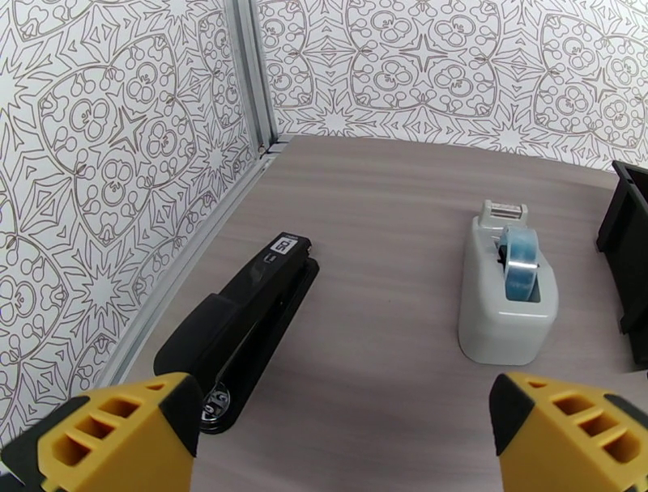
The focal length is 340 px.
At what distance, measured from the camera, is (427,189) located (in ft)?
1.097

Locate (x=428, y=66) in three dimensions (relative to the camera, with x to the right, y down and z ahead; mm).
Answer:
(116, -214, 366)

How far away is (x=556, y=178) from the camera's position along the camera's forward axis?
0.348m

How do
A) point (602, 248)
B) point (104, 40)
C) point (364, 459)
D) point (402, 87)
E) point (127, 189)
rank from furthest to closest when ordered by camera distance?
point (402, 87), point (127, 189), point (602, 248), point (104, 40), point (364, 459)

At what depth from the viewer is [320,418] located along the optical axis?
177 millimetres

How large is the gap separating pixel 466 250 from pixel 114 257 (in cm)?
31.5

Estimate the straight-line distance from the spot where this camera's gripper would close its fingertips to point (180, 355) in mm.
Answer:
96

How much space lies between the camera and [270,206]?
1.098ft

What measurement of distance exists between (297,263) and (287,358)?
0.211 feet

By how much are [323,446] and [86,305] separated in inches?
9.54

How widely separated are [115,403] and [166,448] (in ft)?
0.060

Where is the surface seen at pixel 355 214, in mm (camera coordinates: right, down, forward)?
(19, -24, 315)

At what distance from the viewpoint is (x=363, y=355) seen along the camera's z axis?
0.208 m

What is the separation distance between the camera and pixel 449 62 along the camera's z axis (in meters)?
0.355

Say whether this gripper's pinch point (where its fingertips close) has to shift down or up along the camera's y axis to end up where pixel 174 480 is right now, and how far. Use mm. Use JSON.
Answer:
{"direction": "down", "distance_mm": 19}

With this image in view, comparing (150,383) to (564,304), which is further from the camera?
(564,304)

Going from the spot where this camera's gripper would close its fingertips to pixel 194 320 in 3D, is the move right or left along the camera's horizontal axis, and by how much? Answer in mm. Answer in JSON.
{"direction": "left", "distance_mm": 76}

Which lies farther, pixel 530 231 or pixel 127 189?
pixel 127 189

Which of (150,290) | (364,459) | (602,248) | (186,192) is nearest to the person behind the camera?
(364,459)

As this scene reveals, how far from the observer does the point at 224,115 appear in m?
0.399

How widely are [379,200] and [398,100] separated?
0.549ft

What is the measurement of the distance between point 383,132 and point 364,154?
0.069m

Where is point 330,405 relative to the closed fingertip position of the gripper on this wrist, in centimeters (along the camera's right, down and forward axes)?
(-0.5, 4.8, 9.4)

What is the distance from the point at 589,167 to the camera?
369 millimetres

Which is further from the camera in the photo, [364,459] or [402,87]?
[402,87]

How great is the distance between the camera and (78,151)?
0.220 metres

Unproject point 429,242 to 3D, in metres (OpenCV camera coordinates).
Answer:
(0.081, 0.001, 0.281)
